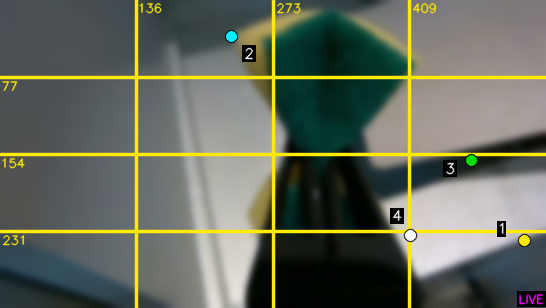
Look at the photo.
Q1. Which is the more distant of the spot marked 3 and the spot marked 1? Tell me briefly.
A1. Probably the spot marked 3.

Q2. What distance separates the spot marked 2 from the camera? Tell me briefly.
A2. Maybe 0.632 meters.

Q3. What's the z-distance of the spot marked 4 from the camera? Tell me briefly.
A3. Somewhere near 0.372 meters.

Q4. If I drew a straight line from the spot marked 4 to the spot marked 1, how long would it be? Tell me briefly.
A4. Just about 0.136 meters.

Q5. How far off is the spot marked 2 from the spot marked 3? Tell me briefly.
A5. About 0.481 meters.

